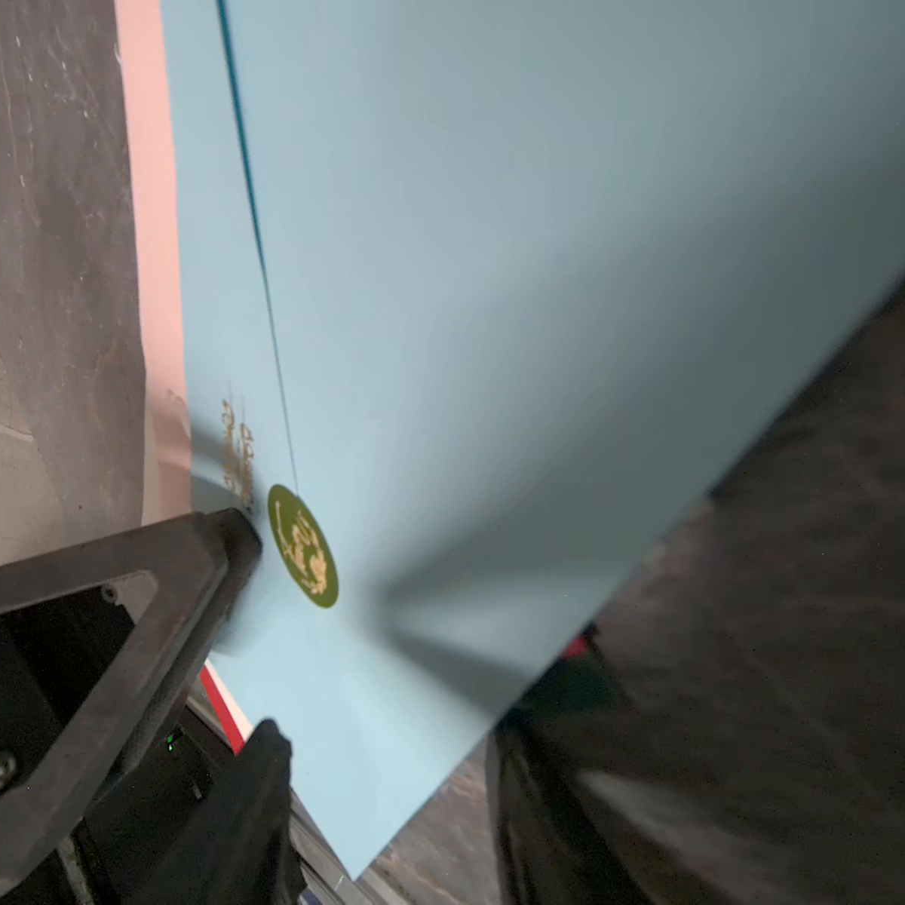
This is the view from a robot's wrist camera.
The camera sees the light blue envelope at a depth of 5.5 cm.
With respect to the fingers, the light blue envelope is located on the right.
